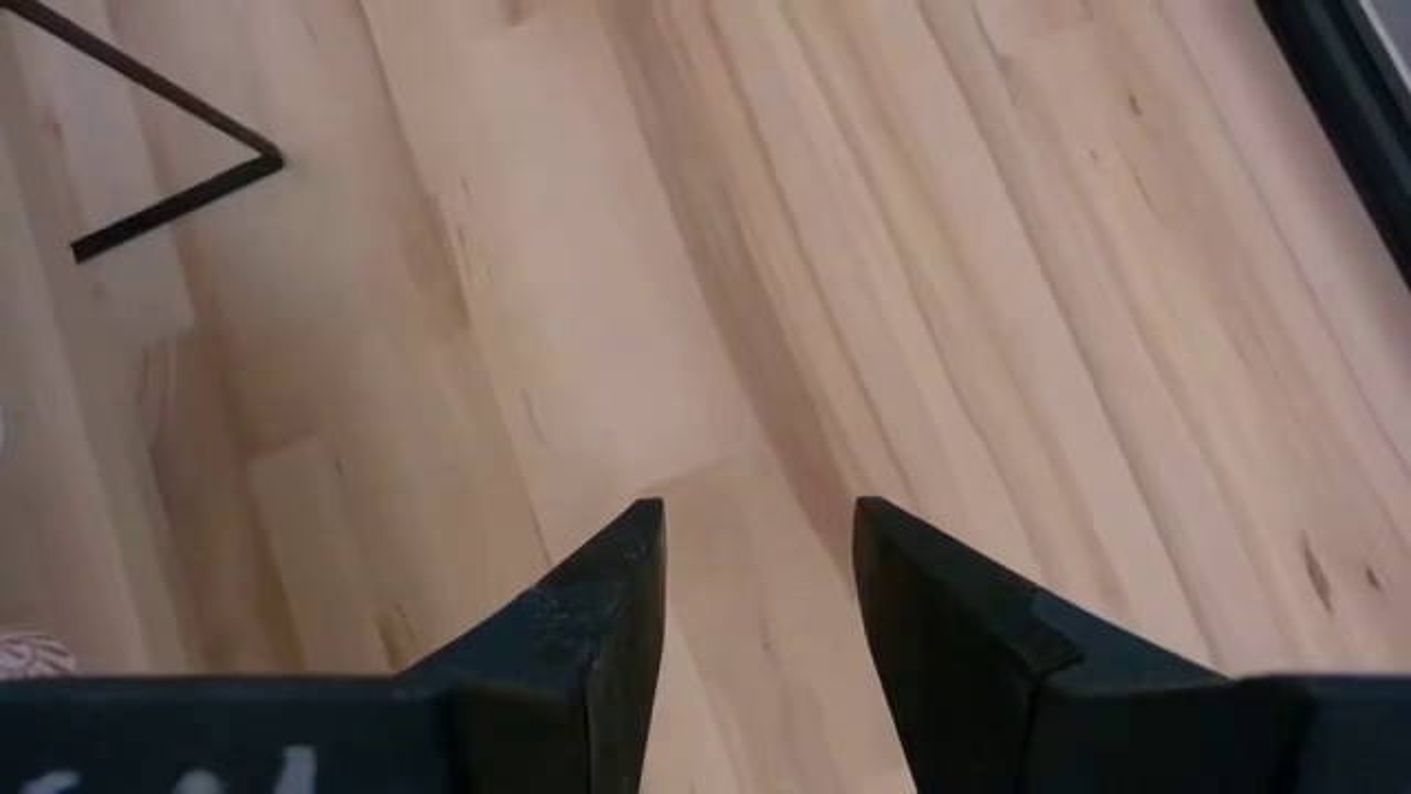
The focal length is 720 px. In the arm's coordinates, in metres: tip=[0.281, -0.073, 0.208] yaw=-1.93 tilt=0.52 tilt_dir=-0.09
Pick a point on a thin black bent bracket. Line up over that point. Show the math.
Thin black bent bracket: at (243, 175)
Where the gripper would land: (799, 514)
Error right in the image ~ -0.287 m
Error up in the image ~ 0.175 m
Image right, in the arm's axes = (cos(yaw), sin(yaw)) = (cos(-1.93), sin(-1.93)) = (-0.352, -0.936)
Image up, in the arm's axes = (-sin(yaw), cos(yaw)) = (0.936, -0.352)
Move = error right * image right + error up * image up = -0.287 * (-0.352, -0.936) + 0.175 * (0.936, -0.352) = (0.265, 0.207) m
Goal = tip + move = (0.281, -0.073) + (0.265, 0.207) = (0.546, 0.134) m
Length of the move = sqrt(0.265**2 + 0.207**2) = 0.336 m
Lined up to begin with (within 0.02 m)? 0.336 >= 0.02, so no
